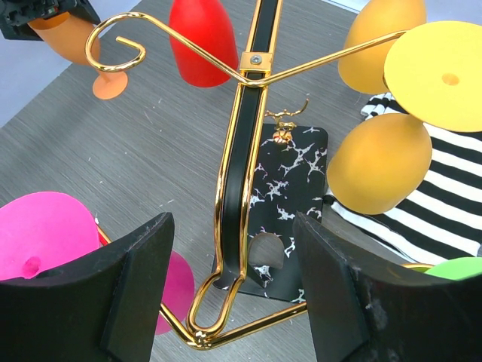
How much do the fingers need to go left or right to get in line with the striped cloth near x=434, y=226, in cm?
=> 26.9 centimeters to the right
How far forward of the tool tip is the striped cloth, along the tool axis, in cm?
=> 12.8 centimeters
